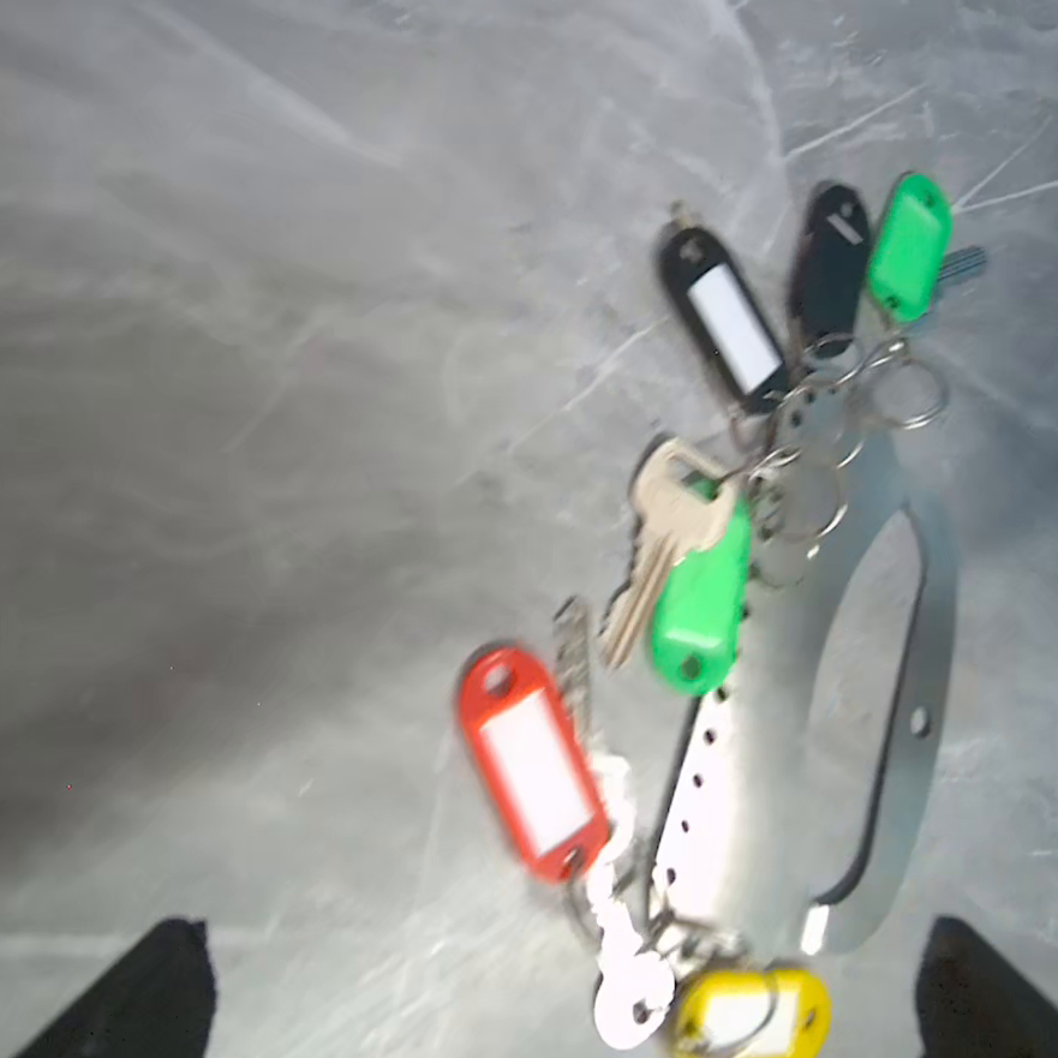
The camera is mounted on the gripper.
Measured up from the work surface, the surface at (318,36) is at 0.0 centimetres.
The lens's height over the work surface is 16.5 centimetres.
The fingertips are 7.7 centimetres off the work surface.
